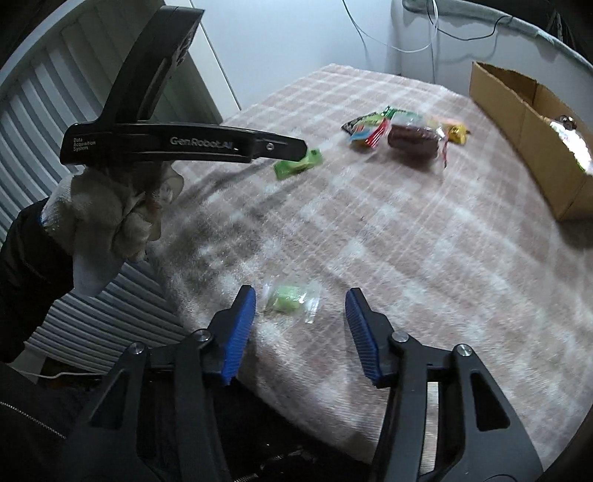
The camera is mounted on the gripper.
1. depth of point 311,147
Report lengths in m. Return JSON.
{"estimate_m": 0.223}
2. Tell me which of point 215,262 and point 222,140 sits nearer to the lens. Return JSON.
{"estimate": "point 222,140"}
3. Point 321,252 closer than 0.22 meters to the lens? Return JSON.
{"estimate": true}
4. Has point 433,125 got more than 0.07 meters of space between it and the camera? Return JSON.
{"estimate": true}
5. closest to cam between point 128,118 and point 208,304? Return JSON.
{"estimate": "point 128,118"}
